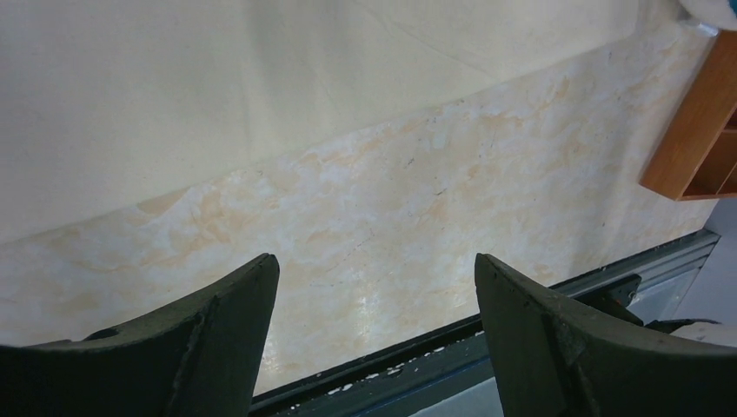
(1) Is the spot at (343,317) farther from the camera than the spot at (435,379)? Yes or no?
Solution: no
(2) The spot at (602,24) — depth? No need to be exact.
Solution: 327 mm
(3) How far off is the spot at (287,337) from the spot at (602,24)? No need to be exact.
Solution: 404 mm
(4) Can you tell if the spot at (205,95) is closer to the camera than the spot at (289,372)? Yes or no?
Solution: yes
(5) Please report the distance between the lens and the spot at (287,337). No need to be exact.
Solution: 358 mm
(6) What's the z-distance of the spot at (624,222) from the camera? No need to be exact.
Solution: 519 mm
(7) How far is the spot at (289,372) from the spot at (435,379)? No need to be exact.
Solution: 220 mm
